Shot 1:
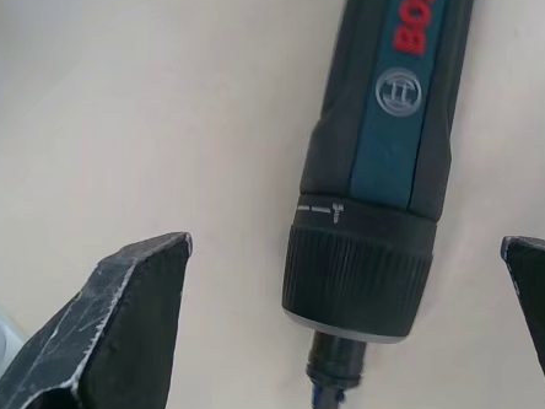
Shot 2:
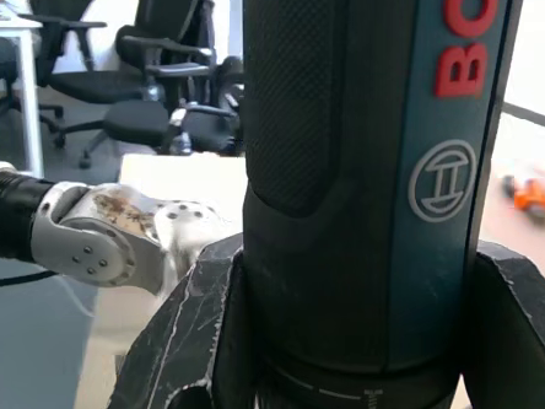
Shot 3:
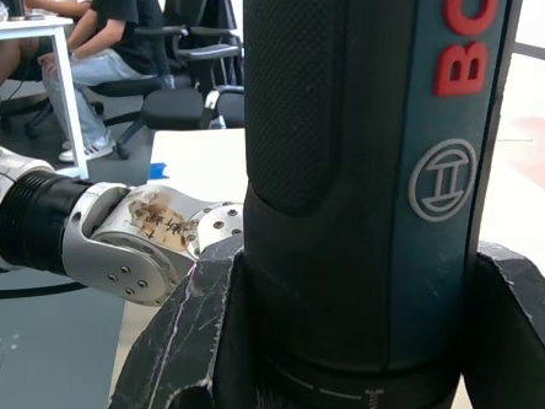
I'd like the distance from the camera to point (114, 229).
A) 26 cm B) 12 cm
A) 26 cm
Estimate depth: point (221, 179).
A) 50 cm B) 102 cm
A) 50 cm
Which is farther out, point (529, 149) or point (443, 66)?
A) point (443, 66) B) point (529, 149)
B) point (529, 149)
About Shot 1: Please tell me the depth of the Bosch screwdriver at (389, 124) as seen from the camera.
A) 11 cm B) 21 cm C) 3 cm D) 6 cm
A) 11 cm
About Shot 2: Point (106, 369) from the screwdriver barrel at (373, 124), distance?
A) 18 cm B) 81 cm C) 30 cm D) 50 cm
C) 30 cm
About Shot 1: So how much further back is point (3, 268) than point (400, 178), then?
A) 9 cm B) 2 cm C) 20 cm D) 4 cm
D) 4 cm
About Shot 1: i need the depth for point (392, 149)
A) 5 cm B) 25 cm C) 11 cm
C) 11 cm
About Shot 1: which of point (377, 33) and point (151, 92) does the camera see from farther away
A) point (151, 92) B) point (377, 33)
A) point (151, 92)
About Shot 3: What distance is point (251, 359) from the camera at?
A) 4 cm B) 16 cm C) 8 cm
C) 8 cm
